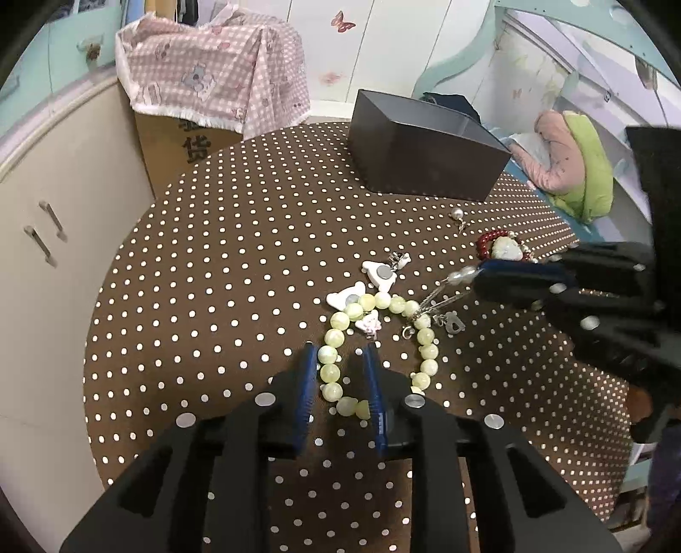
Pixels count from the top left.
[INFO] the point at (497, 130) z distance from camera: 132 centimeters.
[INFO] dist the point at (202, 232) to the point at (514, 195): 37 centimeters.
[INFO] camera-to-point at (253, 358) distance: 12 centimeters.
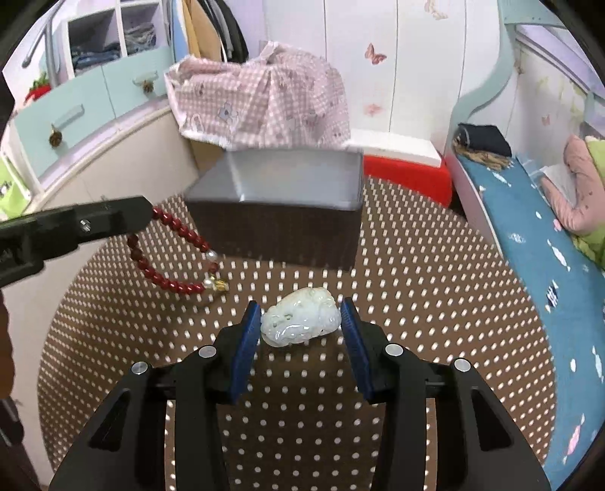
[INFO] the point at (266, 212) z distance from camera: 16 centimeters.
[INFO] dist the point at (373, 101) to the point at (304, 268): 137 centimeters.
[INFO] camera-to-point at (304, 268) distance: 20 centimeters.
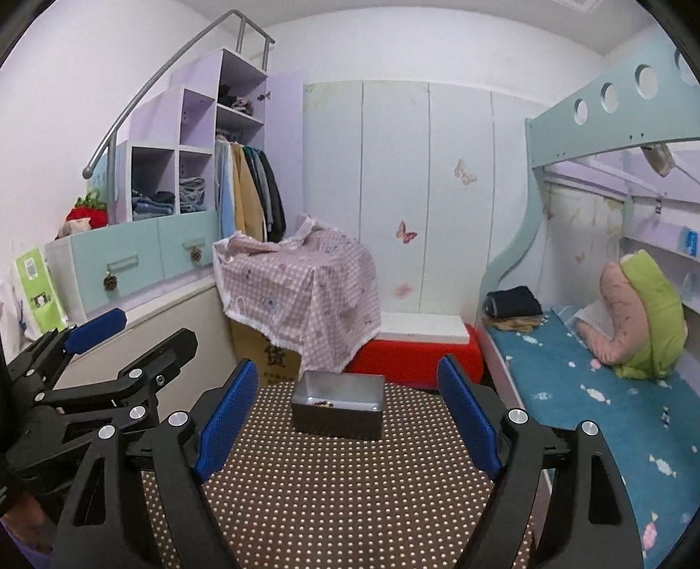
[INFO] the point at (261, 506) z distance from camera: 26 centimeters.
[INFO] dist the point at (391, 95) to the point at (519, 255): 124 centimeters.
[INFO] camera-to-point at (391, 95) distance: 138 centimeters.
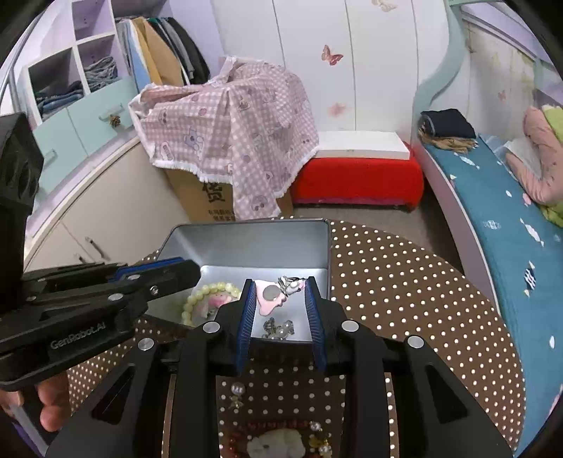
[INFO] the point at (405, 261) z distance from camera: 19 centimeters.
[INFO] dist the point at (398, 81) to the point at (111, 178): 151 centimeters.
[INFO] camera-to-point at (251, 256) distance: 21 centimeters.
